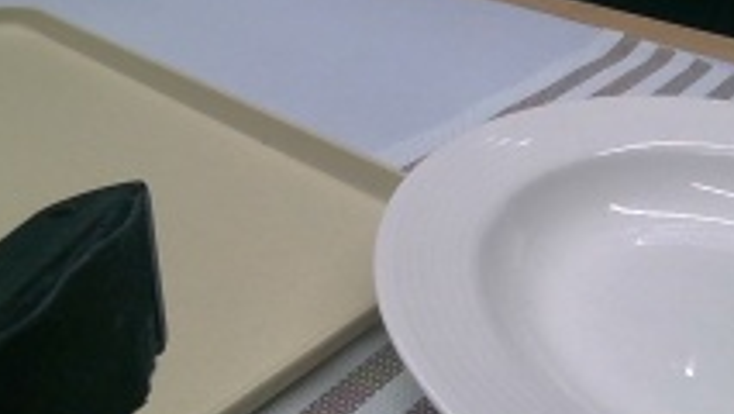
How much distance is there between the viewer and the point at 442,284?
0.205 meters

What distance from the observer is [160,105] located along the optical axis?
37.4 centimetres

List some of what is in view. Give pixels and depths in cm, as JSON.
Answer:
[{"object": "plate", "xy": [708, 332], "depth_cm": 21.8}]

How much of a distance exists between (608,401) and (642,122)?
0.398 ft

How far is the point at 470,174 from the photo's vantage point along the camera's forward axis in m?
0.250

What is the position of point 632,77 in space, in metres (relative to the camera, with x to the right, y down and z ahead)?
(0.145, -0.070, 0.393)

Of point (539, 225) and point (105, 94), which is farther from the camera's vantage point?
point (105, 94)

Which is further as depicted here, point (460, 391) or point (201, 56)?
point (201, 56)

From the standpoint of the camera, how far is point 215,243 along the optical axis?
0.277m

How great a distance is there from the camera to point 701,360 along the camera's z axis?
0.209 metres

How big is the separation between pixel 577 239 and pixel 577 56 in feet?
0.663

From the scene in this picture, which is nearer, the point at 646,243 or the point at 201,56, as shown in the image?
the point at 646,243

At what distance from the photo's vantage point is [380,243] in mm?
214

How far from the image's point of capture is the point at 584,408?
17.9 centimetres

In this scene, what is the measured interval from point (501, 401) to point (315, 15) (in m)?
0.363

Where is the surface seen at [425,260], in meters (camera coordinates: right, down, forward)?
(0.017, 0.015, 0.212)

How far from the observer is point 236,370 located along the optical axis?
22.3 cm

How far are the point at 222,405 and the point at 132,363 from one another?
0.118m
